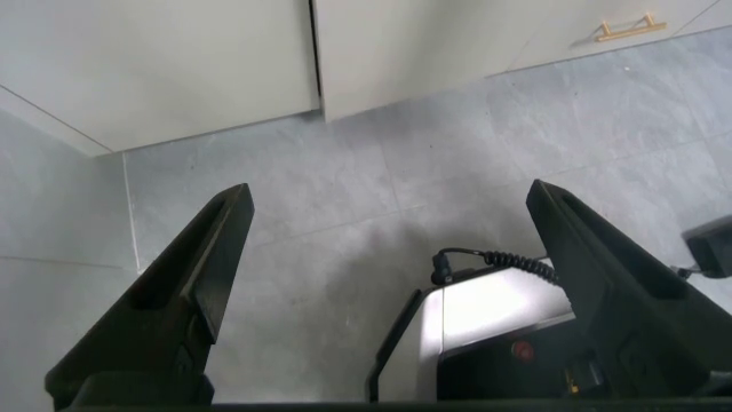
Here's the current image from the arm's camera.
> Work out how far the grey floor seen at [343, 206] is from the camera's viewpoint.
83.9 centimetres
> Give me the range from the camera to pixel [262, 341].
77.2 centimetres
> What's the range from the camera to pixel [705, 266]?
86.3 centimetres
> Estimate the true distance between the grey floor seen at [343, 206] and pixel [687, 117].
91.3 centimetres
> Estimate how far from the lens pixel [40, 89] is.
48.7 centimetres
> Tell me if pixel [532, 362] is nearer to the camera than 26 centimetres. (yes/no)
no
